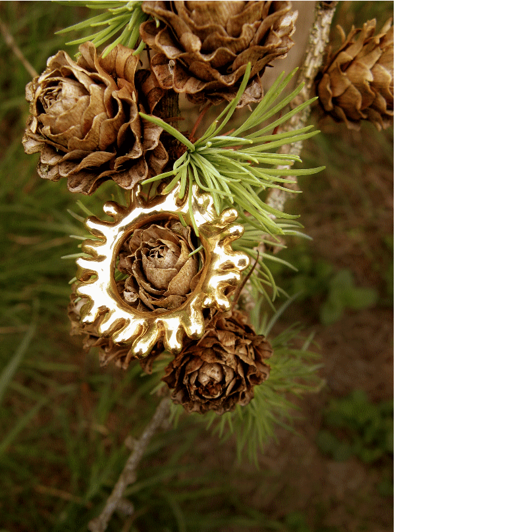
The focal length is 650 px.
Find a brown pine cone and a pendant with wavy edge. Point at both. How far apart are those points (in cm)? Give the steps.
Brown pine cone: at (91, 121), depth: about 9.8 cm
Pendant with wavy edge: at (195, 301), depth: about 11.4 cm
Offset in the image plane: about 3.3 cm
Depth offset = 11.4 - 9.8 = 1.6 cm
Total distance = sqrt(offset in the image plane^2 + depth offset^2) = sqrt(3.3^2 + 1.6^2) = 3.7 cm
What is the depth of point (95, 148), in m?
0.100
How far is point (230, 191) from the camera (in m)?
0.112
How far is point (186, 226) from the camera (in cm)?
11.3
